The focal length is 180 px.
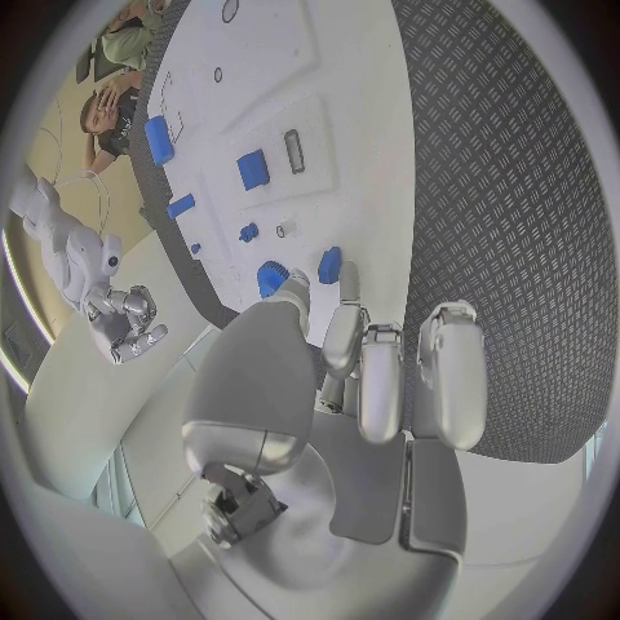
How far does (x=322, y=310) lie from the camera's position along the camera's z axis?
7.56 inches

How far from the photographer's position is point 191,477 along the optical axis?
0.73 metres

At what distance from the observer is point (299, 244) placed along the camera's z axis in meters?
0.15

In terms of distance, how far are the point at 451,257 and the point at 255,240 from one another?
185 mm

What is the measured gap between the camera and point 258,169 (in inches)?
4.44

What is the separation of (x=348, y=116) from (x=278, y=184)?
0.07 meters

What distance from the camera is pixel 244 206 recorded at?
0.16 metres

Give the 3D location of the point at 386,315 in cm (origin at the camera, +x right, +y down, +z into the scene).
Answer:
(6.5, 0.2, 14.9)

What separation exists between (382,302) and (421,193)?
0.08 m

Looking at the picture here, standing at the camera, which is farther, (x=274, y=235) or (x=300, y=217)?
(x=274, y=235)

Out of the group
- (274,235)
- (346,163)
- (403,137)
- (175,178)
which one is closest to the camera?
(403,137)

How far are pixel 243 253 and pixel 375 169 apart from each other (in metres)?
0.18

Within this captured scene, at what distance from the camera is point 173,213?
0.550 ft

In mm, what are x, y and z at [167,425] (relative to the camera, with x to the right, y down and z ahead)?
(-1086, 673, 937)

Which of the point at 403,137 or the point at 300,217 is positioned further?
the point at 300,217

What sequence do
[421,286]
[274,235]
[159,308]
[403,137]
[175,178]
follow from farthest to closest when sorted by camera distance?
[159,308], [175,178], [274,235], [421,286], [403,137]

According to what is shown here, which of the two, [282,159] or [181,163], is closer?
[282,159]

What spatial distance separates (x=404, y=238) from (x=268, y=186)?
4.33 inches

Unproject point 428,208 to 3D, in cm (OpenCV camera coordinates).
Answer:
(7.0, -5.1, 8.8)

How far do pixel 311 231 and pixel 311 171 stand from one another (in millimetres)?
42

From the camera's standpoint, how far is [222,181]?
0.15 metres

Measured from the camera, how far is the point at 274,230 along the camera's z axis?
6.30 inches

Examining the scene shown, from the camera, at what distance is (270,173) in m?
0.12
